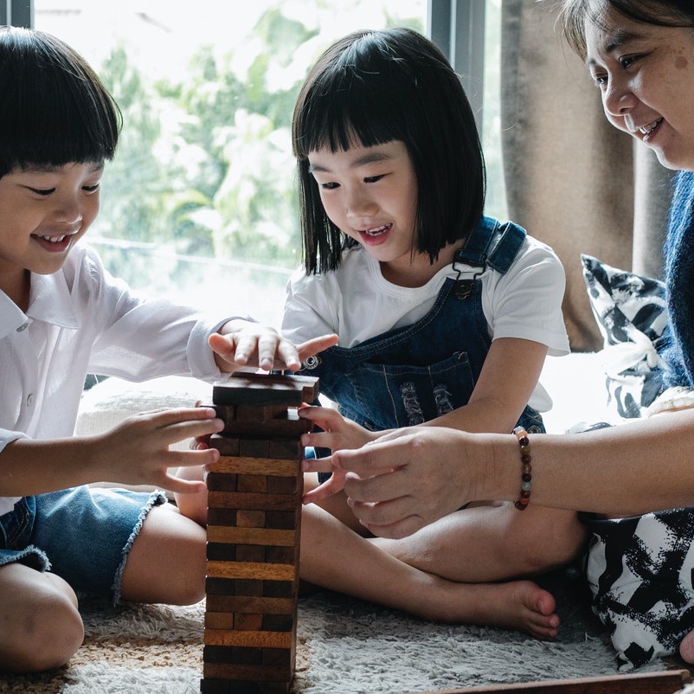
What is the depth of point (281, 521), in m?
0.978
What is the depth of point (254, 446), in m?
0.969
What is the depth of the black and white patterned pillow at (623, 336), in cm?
180.2
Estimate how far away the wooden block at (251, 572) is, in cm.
98.5
